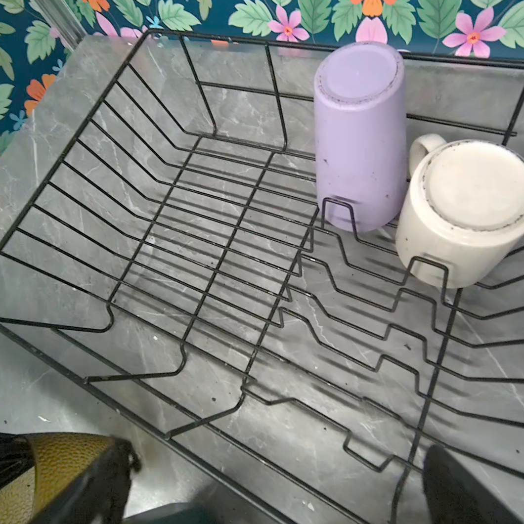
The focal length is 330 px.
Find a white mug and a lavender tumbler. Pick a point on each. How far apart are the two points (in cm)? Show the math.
White mug: at (471, 209), depth ≈ 22.1 cm
Lavender tumbler: at (359, 77), depth ≈ 22.2 cm
Offset in the image plane ≈ 11.1 cm
Depth offset = 22.2 − 22.1 = 0.1 cm
Distance = √(offset in the image plane² + depth offset²) = √(11.1² + 0.1²) = 11.1 cm
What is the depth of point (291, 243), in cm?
36.9
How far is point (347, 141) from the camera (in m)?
0.236
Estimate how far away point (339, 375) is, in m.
0.308
